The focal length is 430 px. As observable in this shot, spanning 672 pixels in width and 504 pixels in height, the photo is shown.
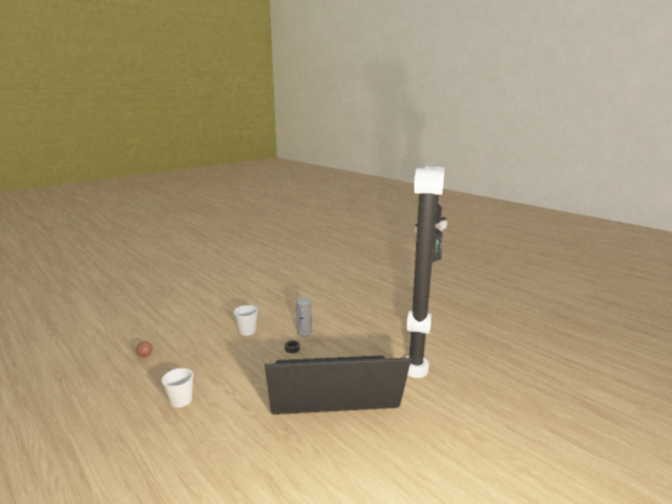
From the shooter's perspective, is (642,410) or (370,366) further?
(642,410)

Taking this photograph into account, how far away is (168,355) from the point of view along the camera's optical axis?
4.691ft

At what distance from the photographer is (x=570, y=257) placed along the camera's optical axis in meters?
2.260

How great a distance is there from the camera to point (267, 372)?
1.039m

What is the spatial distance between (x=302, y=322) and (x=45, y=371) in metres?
0.814

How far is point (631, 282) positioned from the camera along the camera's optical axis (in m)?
1.969

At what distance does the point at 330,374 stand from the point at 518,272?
1.363m

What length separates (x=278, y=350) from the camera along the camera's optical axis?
1460 millimetres

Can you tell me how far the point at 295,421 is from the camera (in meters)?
1.148

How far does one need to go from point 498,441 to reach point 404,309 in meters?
0.704

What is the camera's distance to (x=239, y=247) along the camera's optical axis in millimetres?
2397

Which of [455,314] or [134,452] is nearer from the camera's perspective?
[134,452]

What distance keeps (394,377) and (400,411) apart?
0.500 feet

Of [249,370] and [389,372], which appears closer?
[389,372]

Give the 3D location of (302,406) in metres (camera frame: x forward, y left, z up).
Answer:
(1.156, 0.088, -0.413)

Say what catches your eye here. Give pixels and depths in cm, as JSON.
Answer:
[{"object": "can", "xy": [303, 316], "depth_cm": 150.3}, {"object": "laptop", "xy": [336, 383], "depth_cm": 109.4}, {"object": "cup", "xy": [182, 392], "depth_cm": 117.7}]

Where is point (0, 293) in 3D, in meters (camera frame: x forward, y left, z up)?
(1.855, 1.435, -0.177)

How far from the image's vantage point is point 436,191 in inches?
40.80
